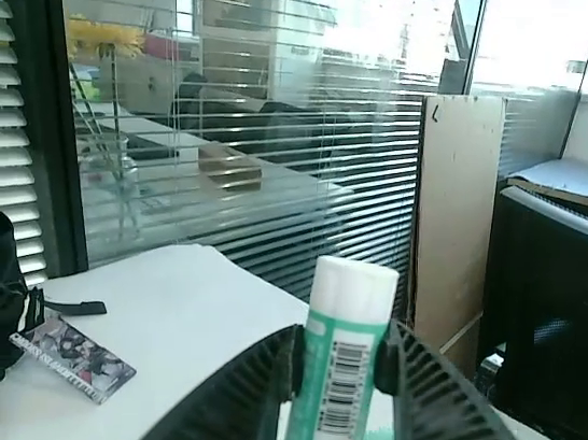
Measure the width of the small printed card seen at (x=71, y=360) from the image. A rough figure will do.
0.05 m

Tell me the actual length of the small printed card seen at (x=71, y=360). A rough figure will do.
0.10 m

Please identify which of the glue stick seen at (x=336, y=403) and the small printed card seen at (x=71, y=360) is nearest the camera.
the glue stick

